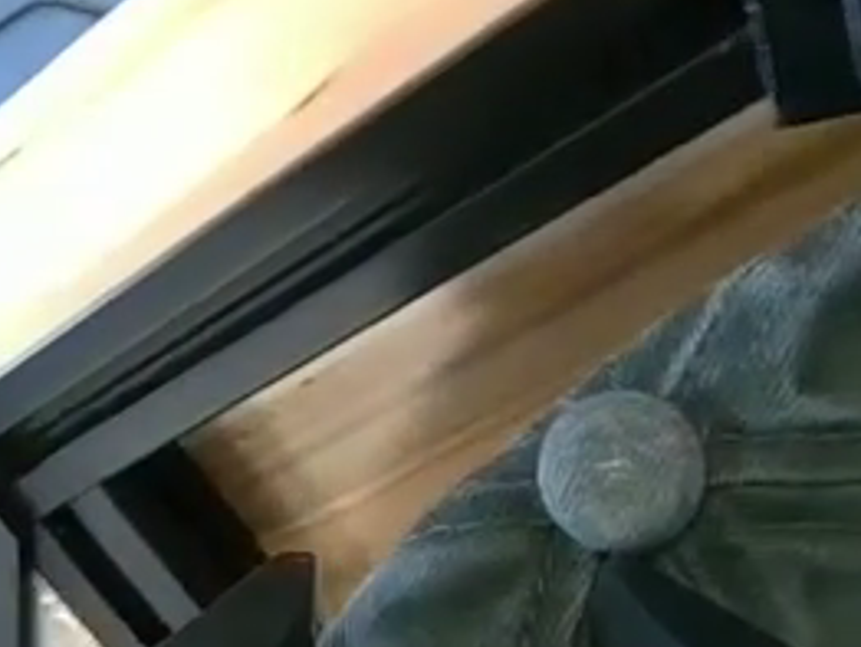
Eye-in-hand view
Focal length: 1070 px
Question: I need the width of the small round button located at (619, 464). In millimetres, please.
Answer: 16

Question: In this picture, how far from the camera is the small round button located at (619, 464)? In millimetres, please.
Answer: 103

